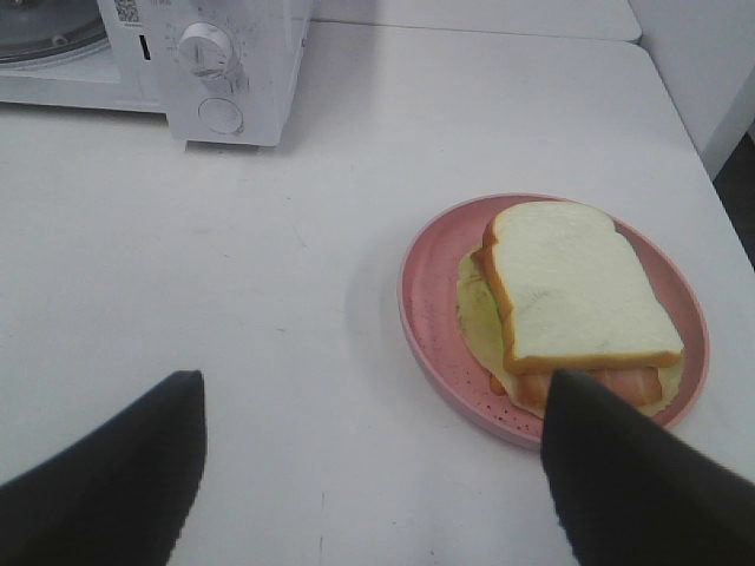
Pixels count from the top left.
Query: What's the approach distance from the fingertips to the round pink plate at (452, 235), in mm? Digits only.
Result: 332
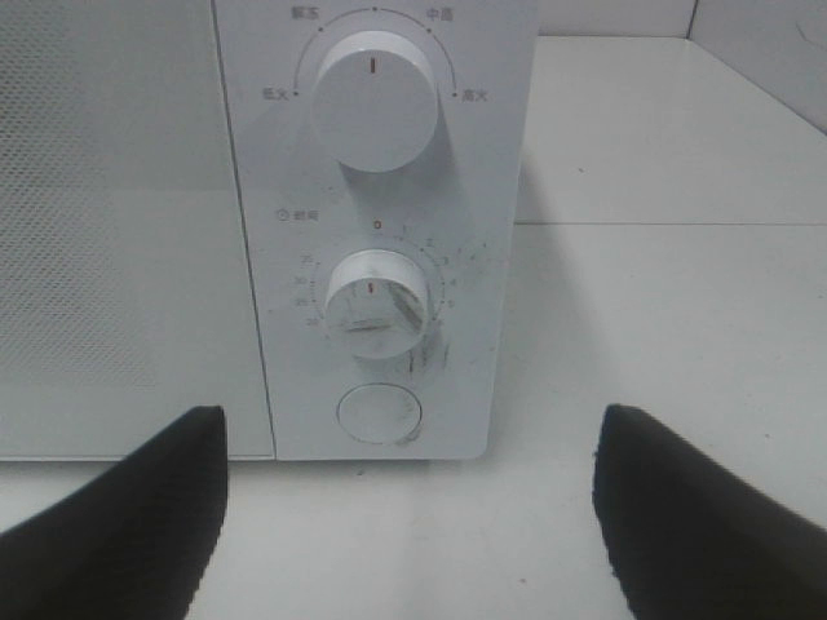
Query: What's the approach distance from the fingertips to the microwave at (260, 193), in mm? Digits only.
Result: 113
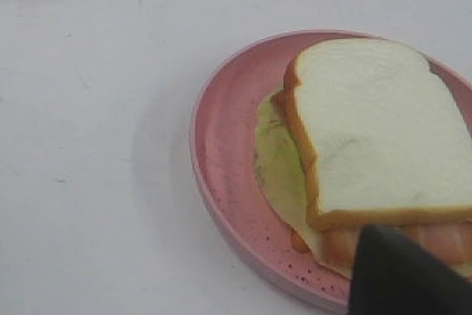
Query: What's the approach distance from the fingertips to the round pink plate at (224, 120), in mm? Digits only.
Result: 306
